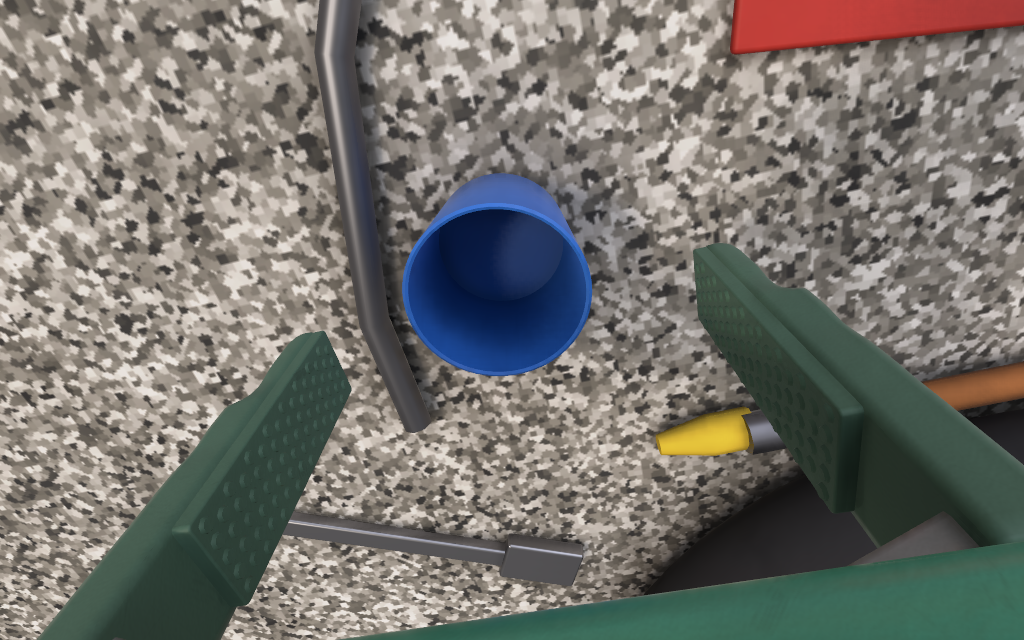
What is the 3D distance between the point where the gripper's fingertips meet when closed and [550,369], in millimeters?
103

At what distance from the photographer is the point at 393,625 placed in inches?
13.27

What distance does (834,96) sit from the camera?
189mm

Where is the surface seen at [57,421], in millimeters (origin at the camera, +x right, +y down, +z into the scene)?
(-233, 52, 261)

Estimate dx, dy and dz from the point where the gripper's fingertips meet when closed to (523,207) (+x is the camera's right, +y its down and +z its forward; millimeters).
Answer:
(4, -34, 2)

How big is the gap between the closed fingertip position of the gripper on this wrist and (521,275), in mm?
70

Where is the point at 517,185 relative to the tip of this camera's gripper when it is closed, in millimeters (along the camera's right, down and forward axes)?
(3, -49, 33)

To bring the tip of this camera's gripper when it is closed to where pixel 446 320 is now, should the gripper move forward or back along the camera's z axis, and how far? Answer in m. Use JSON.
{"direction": "forward", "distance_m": 0.041}

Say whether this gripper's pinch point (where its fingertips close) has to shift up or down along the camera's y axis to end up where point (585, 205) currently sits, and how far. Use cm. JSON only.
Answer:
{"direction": "up", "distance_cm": 4.8}

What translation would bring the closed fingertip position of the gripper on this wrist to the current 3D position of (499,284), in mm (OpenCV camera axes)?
(-5, -16, 68)

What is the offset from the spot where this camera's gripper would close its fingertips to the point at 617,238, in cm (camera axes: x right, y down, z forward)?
(4.5, -3.6, 6.8)

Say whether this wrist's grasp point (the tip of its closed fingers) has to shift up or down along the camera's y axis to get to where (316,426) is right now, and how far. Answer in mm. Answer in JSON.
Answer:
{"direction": "down", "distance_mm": 26}

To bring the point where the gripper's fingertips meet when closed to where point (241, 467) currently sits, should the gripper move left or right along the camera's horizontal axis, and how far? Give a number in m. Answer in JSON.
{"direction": "left", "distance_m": 0.053}

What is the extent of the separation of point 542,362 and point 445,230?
7.0cm

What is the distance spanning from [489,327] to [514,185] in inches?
2.17

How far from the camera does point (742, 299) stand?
107mm

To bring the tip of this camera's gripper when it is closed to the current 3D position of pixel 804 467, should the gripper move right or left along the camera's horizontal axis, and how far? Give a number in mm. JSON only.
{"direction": "right", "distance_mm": 53}

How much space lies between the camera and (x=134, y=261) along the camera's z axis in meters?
0.220

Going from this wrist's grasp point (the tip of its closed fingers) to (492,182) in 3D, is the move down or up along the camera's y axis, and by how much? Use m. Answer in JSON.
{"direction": "up", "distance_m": 0.050}

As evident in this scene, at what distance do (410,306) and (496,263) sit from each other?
0.188 feet
